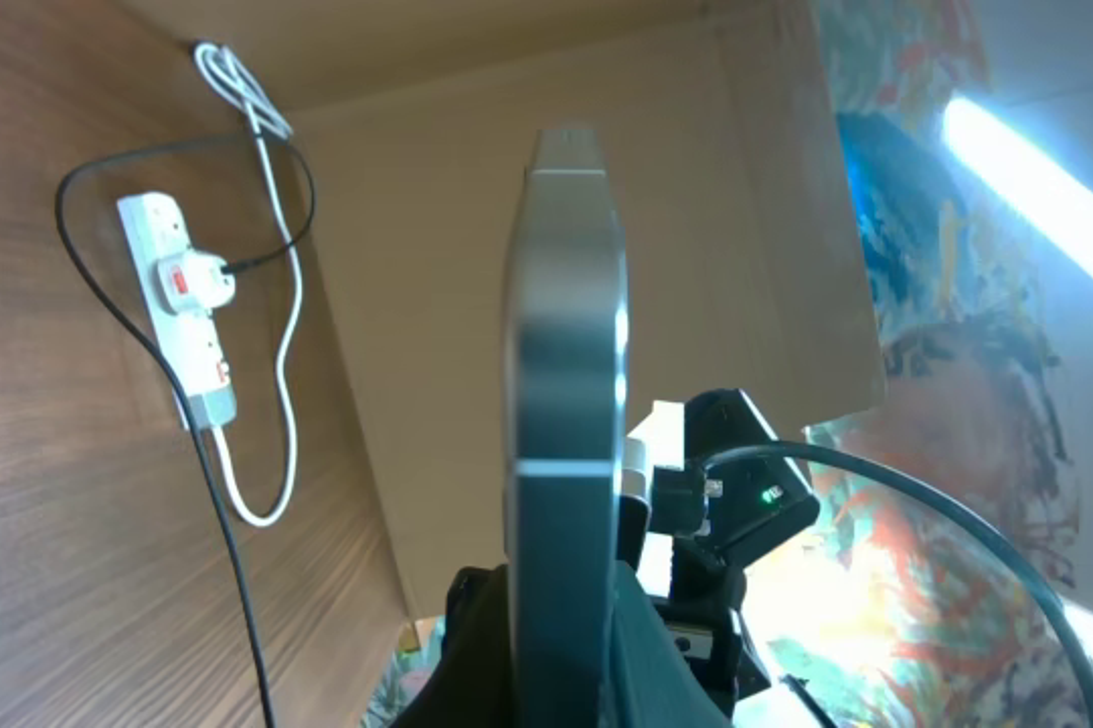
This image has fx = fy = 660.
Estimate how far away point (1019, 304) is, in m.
2.33
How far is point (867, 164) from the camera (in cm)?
235.5
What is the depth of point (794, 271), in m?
0.94
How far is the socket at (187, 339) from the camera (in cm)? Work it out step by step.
True size ≈ 20.0 cm
Edge pixels: (144, 195), (214, 426)
Size in pixels = √((214 - 144)² + (426 - 195)²) = 241 px
Distance from the camera = focal length · true size / size in pixels = 660 · 20.0 / 241 = 54.8 cm
